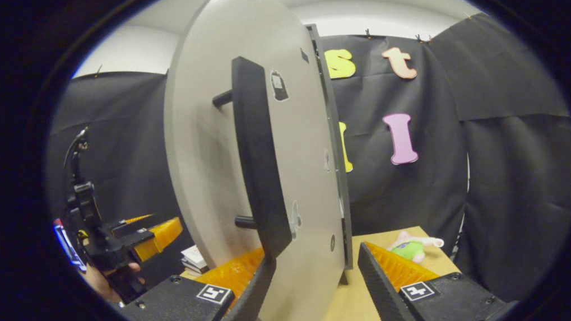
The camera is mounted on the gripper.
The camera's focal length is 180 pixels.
> Checking: how far is the spot at (161, 201) from my camera right now, in mm?
516
> Between the spot at (405, 156) and the spot at (411, 291), how far is it, in mm?
997
> the depth at the spot at (405, 156), in mm?
843
> Depth estimate for the spot at (451, 103), please. (in mm)
691
> Estimate depth: the spot at (357, 68). (in mm)
955
> Straight-line distance, the spot at (357, 68) to the spot at (161, 201), in mm?
1290
> What is the distance between the camera and the spot at (405, 71), in mm?
828
> Quick one: depth of the spot at (411, 291), in mm?
52
